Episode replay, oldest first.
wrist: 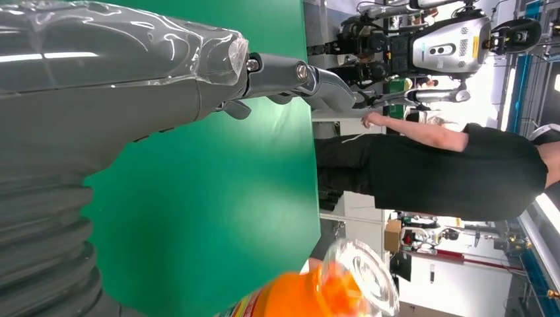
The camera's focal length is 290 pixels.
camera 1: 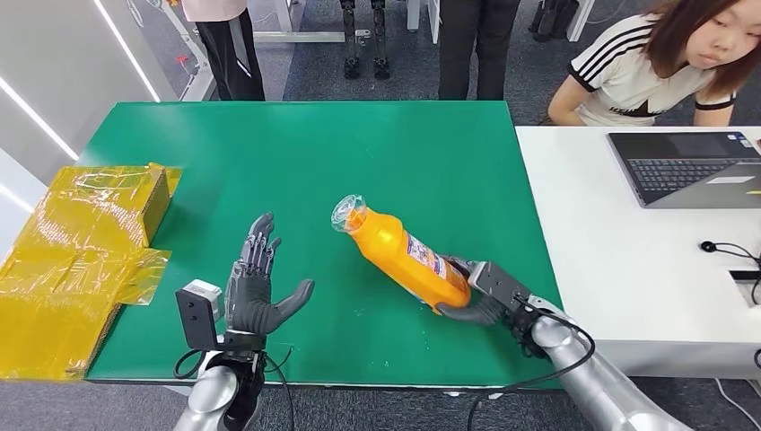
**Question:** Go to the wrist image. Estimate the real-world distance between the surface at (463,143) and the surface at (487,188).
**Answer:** 18.8 cm.

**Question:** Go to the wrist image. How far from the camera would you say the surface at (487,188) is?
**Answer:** 106.9 cm.

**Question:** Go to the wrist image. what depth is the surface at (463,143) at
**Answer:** 109.5 cm.

